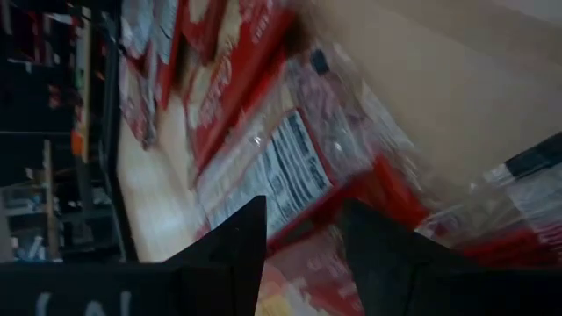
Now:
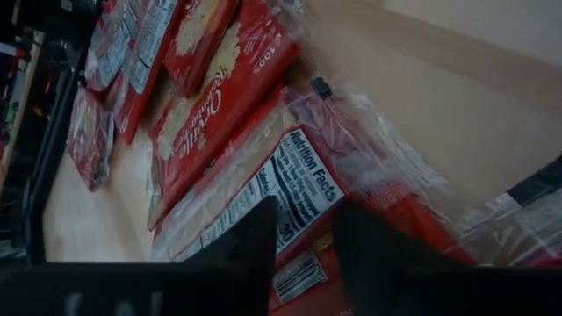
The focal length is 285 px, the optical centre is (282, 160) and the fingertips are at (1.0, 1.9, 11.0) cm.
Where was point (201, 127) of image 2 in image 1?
[218, 97]
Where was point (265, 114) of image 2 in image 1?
[268, 89]
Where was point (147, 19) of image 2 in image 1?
out of view
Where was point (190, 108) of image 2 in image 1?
[208, 77]
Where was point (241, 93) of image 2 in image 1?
[246, 64]
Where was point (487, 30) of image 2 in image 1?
out of view
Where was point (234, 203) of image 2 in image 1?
[247, 175]
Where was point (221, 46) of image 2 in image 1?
[227, 12]
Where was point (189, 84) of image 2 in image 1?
[204, 53]
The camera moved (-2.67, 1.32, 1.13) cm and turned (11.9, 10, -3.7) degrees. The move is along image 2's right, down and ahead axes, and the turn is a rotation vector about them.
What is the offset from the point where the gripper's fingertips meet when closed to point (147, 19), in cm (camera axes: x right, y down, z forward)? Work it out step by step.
Match in image 1: out of view, so can't triangulate
Depth: about 27.4 cm
Right of the camera: about -13.2 cm
Down from the camera: about -13.7 cm
Offset = (right, down, depth) - fingertips = (-13.2, -13.7, 27.4) - (1.0, 1.9, 11.0) = (-14.2, -15.6, 16.4) cm
Between the fingers? no
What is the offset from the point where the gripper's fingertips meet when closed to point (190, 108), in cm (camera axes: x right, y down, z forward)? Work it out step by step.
Match in image 1: (208, 77)
Lens distortion: small
Without the rotation = (208, 77) rotated by (-11.9, -10, 3.7) degrees = (160, 129)
Parallax in x = 160 - 190 = -30 px
Pixels from centre = 160 - 282 = -122 px
Depth = (focal length * move right - pixels from centre * move ahead) / parallax = (285 * (-2.67) - (-122) * 1.13) / (-30) = (-760.95 - (-137.86)) / (-30) = -623.09 / (-30) = 20.8 cm
Right of the camera = (x - centre x) * depth / focal length = (190 - 282) * 20.8 / 285 = -6.7 cm
Down from the camera = (y - centre y) * depth / focal length = (108 - 160) * 20.8 / 285 = -3.8 cm
Offset = (right, down, depth) - fingertips = (-6.7, -3.8, 20.8) - (1.0, 1.9, 11.0) = (-7.7, -5.7, 9.8) cm
Between the fingers? no
